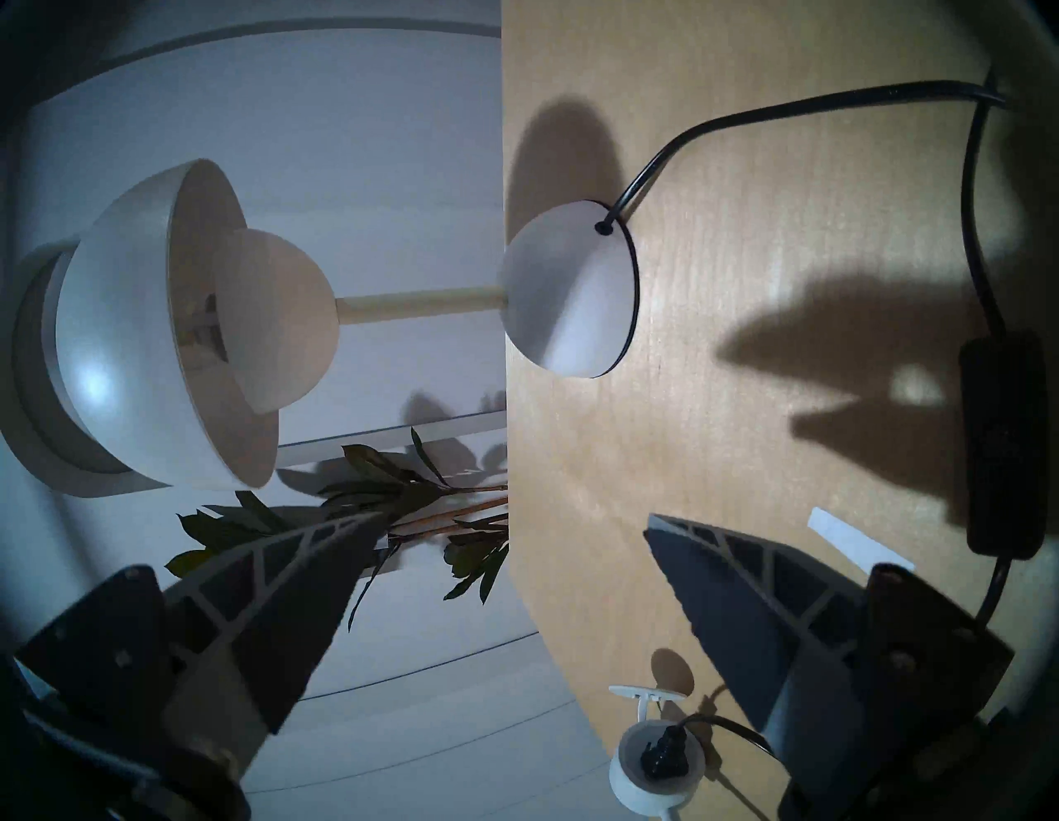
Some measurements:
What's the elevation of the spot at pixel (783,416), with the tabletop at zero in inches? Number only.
0.0

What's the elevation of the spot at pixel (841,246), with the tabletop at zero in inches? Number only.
0.0

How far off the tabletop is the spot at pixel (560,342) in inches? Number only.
1.5

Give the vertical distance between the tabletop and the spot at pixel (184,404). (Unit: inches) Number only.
8.7

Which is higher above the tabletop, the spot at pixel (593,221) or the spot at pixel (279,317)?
spot at pixel (279,317)

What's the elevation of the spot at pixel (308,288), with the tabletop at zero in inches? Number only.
6.9

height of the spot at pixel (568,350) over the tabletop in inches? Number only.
1.3

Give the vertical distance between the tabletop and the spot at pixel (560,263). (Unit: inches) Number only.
1.5

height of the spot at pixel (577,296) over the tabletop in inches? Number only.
1.4

